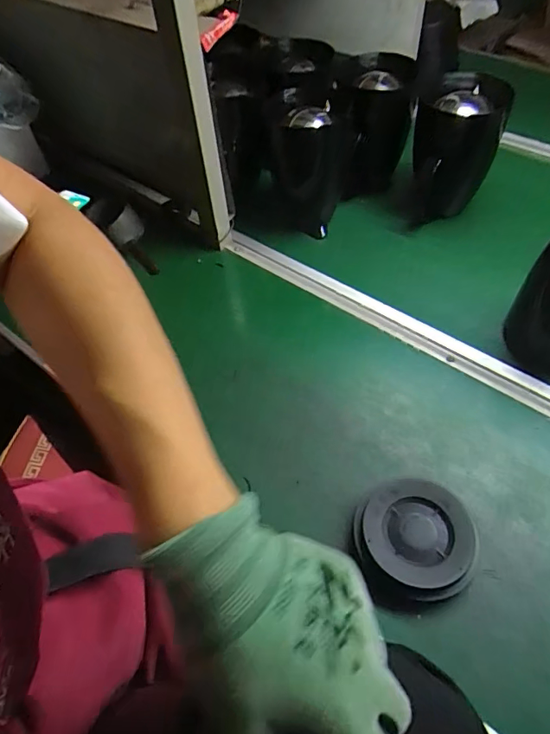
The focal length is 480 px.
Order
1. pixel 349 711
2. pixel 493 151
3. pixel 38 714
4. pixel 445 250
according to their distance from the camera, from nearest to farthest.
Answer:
pixel 349 711 < pixel 38 714 < pixel 493 151 < pixel 445 250

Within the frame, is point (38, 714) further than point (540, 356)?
No

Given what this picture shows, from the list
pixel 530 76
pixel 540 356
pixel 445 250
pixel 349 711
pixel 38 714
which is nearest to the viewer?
pixel 349 711

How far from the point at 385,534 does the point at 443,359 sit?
0.27 m

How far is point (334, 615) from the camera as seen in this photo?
0.731 ft

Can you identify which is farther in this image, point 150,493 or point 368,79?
point 368,79

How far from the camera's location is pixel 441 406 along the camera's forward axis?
0.60 metres

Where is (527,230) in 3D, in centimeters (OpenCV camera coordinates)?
(40.9, -22.0, 78.4)

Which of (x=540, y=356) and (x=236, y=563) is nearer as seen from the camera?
(x=236, y=563)

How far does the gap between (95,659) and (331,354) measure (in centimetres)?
44.4

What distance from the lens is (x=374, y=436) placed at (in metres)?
0.58

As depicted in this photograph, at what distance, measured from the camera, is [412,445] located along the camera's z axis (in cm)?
56.9

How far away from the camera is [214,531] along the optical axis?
217 millimetres

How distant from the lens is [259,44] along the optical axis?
85.6 cm

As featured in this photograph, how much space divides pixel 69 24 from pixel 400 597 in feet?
3.03

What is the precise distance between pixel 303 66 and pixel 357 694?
2.862 feet

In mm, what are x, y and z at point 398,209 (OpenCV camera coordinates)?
(211, -269, 831)

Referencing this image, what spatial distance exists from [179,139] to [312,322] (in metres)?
0.37

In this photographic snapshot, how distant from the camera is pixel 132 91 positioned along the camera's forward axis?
77.6cm

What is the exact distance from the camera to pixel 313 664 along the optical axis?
0.676ft

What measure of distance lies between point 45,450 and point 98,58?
2.044 ft

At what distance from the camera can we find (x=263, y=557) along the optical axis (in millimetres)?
227

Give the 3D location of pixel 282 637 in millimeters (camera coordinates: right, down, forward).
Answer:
(3, 116, 208)
